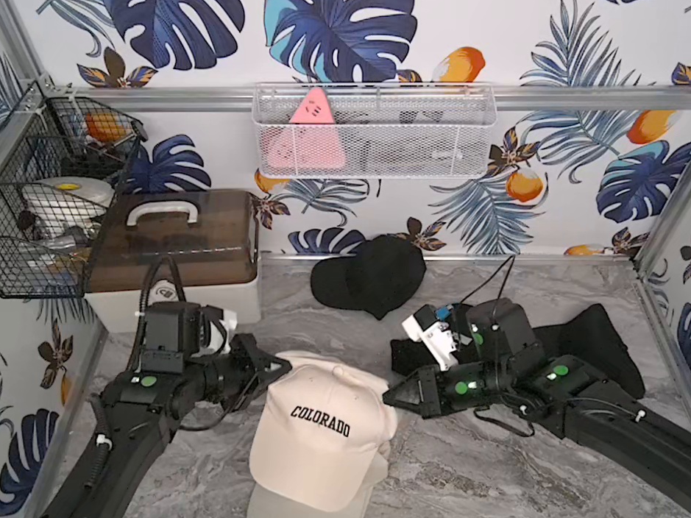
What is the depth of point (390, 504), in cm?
89.3
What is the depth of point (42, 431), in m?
0.98
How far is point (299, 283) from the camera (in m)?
1.19
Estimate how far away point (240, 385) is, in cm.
71.8
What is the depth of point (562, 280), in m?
1.21
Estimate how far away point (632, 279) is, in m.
1.23
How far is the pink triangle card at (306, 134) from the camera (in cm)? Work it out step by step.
Edges: (306, 96), (306, 171)
Actual size ≈ 11.9 cm
Size in pixels = 171 - 96 = 75 px
Focal length ≈ 550 px
Depth = focal length * actual size / size in pixels = 550 * 11.9 / 75 = 87.3 cm
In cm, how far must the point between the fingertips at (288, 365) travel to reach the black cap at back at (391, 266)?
45.9
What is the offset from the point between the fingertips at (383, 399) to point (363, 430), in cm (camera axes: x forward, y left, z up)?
-1.5, 2.8, -4.0
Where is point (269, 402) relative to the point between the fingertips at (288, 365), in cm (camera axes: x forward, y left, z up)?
-2.6, 2.4, -5.0
